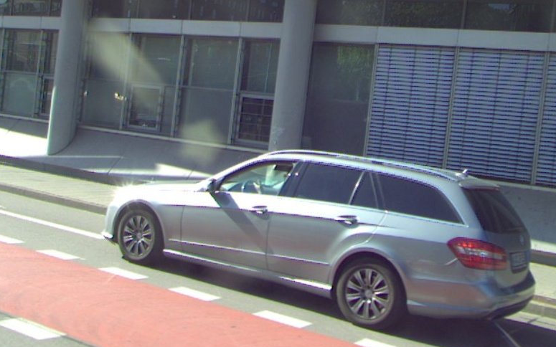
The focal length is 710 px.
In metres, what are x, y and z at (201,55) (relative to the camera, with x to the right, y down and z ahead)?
(-1.68, -2.50, 15.47)

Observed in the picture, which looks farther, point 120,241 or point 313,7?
point 313,7

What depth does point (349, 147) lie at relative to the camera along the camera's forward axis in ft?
44.0

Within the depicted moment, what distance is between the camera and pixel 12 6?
18.4m

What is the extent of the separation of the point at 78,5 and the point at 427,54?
26.9ft

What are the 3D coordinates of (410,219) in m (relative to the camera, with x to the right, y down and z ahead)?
(1.19, 0.39, 6.38)

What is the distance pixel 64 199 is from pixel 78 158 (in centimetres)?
369

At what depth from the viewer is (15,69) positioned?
22371 millimetres

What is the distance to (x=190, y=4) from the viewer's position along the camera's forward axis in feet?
50.1

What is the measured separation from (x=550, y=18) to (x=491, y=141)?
7.25ft

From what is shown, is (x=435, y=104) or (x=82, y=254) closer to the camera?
(x=82, y=254)

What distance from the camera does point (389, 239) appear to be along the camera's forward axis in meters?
6.37

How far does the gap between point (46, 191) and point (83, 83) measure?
181 inches

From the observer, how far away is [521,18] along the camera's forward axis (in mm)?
11959

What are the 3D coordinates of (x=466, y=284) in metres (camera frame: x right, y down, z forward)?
(1.60, 0.90, 6.03)

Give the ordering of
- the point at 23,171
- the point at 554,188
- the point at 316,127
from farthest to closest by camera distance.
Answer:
the point at 23,171 > the point at 316,127 > the point at 554,188

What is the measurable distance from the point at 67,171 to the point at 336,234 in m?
10.6

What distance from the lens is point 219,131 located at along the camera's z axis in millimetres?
14916

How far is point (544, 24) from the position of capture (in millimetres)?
11774

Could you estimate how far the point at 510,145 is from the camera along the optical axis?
11836mm

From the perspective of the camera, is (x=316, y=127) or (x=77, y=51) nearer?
(x=316, y=127)

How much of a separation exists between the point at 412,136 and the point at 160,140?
5.66 meters

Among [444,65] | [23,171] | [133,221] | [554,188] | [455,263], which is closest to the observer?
[455,263]
